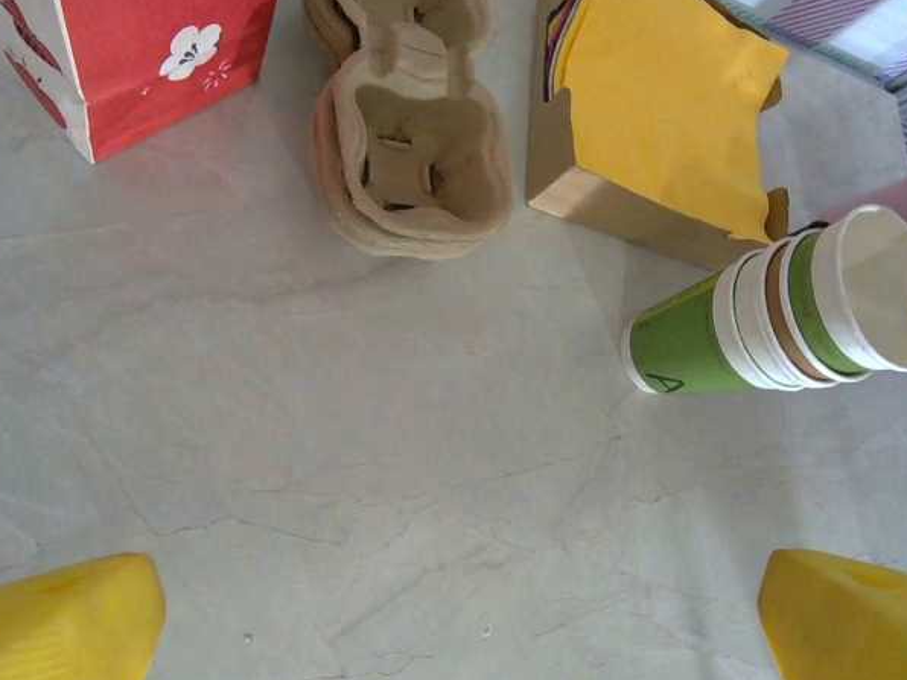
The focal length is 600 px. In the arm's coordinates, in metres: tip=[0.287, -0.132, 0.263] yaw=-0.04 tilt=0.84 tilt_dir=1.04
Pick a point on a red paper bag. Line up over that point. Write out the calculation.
Red paper bag: pixel (119, 66)
Where the gripper would land: (231, 541)
Offset right in the image ≈ -0.073 m
Offset up in the image ≈ 0.199 m
Image right, in the arm's axes = (cos(yaw), sin(yaw)) = (cos(-0.04), sin(-0.04)) = (0.999, -0.040)
Image up, in the arm's axes = (-sin(yaw), cos(yaw)) = (0.040, 0.999)
Move = offset right × image right + offset up × image up = -0.073 × (0.999, -0.040) + 0.199 × (0.040, 0.999) = (-0.065, 0.202) m
Goal = tip + move = (0.287, -0.132) + (-0.065, 0.202) = (0.222, 0.070) m
Distance to move = √((-0.065)² + 0.202²) = 0.212 m
Lined up before moving (within 0.02 m)? 0.212 ≥ 0.02, so no
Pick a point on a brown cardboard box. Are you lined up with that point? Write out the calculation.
Brown cardboard box: pixel (562, 189)
Where the gripper would land: (231, 541)
Offset right in the image ≈ 0.189 m
Offset up in the image ≈ 0.227 m
Image right, in the arm's axes = (cos(yaw), sin(yaw)) = (cos(-0.04), sin(-0.04)) = (0.999, -0.040)
Image up, in the arm's axes = (-sin(yaw), cos(yaw)) = (0.040, 0.999)
Move = offset right × image right + offset up × image up = 0.189 × (0.999, -0.040) + 0.227 × (0.040, 0.999) = (0.198, 0.219) m
Goal = tip + move = (0.287, -0.132) + (0.198, 0.219) = (0.485, 0.087) m
Distance to move = √(0.198² + 0.219²) = 0.295 m
Lined up (within 0.02 m)? 0.295 ≥ 0.02, so no
